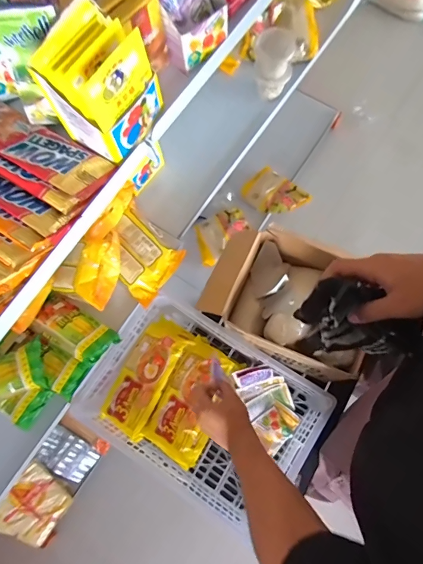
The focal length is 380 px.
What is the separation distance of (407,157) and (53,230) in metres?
2.26

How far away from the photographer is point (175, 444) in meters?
0.78

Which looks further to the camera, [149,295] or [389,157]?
[389,157]

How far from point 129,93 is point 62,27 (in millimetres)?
92

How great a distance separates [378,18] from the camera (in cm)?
171.9

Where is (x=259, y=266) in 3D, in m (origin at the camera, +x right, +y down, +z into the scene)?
(0.104, -0.033, 0.824)

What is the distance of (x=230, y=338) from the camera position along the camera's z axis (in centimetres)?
80.2

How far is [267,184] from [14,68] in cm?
94.2

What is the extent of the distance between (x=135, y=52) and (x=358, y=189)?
214.9cm

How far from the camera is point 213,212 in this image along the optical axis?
132.6 centimetres

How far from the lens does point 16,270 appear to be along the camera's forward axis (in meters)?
0.45

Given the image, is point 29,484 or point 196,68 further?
point 29,484

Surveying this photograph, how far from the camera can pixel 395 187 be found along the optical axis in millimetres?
2277

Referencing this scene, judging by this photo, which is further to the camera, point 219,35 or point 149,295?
point 149,295

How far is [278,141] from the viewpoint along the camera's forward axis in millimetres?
1716

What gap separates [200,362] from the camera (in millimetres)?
836

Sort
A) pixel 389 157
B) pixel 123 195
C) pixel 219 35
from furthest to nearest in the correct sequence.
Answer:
1. pixel 389 157
2. pixel 123 195
3. pixel 219 35

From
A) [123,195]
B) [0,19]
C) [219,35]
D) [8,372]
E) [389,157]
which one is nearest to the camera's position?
[0,19]

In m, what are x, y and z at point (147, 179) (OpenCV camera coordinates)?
(-0.148, -0.239, 0.886)

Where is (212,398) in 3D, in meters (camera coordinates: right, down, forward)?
(0.001, 0.189, 0.615)

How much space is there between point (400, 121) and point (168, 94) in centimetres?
192.4

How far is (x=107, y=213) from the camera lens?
769mm

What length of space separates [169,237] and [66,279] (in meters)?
0.24
